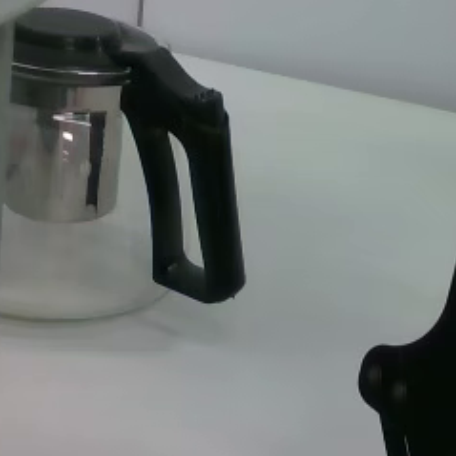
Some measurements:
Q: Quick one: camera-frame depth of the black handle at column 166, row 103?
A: about 48 centimetres
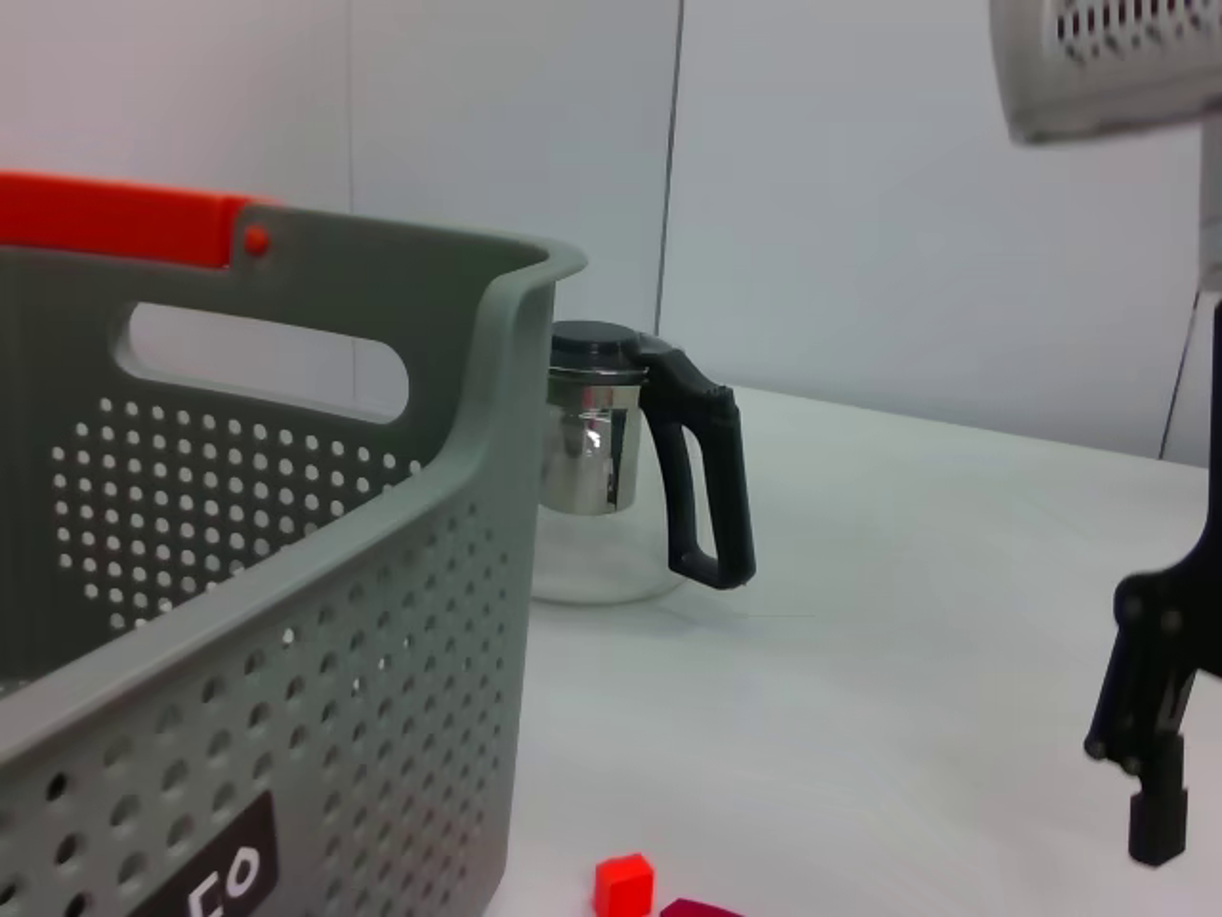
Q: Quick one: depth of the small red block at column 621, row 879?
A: about 35 centimetres
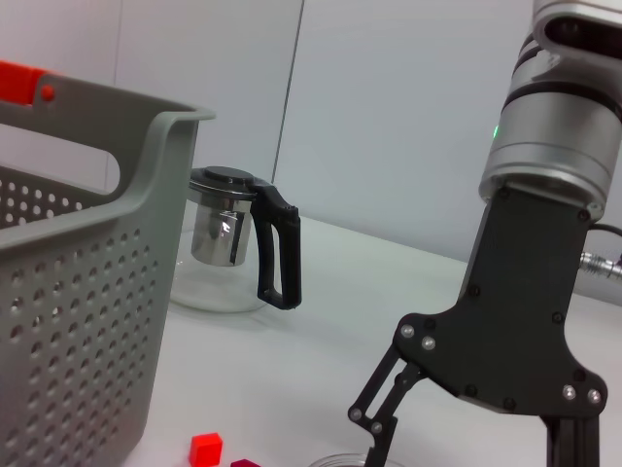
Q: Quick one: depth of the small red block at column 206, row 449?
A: about 34 centimetres
